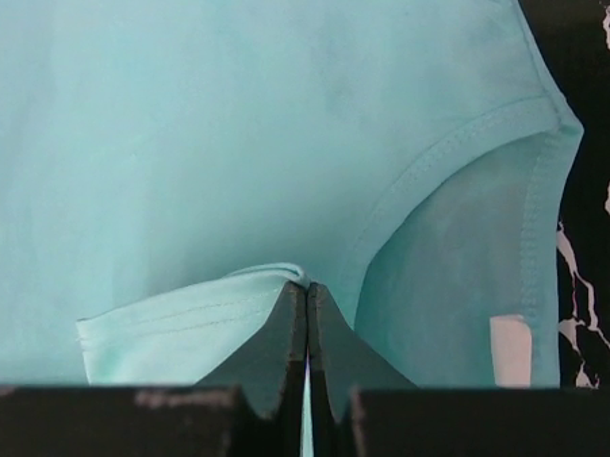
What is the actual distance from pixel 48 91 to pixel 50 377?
0.539ft

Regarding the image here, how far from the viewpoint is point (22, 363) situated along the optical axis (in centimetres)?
31.2

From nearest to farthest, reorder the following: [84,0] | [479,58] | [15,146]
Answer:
[479,58], [84,0], [15,146]

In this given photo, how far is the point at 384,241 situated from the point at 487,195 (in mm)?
46

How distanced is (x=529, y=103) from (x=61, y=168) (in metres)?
0.245

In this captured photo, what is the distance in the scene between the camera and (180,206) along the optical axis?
269 mm

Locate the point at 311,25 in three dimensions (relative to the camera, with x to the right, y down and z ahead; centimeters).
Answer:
(0.3, -9.3, 24.1)

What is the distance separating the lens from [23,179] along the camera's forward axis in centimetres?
31.1

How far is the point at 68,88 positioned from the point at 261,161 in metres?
0.130

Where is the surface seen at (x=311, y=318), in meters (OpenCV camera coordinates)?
(0.002, 0.020, 0.117)

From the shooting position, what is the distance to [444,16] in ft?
0.718

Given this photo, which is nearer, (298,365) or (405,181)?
(298,365)

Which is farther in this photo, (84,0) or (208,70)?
(84,0)

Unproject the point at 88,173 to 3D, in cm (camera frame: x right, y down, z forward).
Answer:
(-11.9, -3.0, 29.2)

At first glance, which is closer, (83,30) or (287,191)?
(287,191)

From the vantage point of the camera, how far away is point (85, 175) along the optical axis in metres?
0.293

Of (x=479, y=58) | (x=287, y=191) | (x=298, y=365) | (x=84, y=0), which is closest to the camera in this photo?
(x=298, y=365)

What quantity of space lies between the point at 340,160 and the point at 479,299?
8.4 cm

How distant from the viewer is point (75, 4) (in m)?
0.295

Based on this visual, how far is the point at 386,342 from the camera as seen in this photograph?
0.751 ft

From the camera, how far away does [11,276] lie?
0.315m

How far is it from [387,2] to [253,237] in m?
0.122

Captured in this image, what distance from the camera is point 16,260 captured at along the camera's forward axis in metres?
0.313
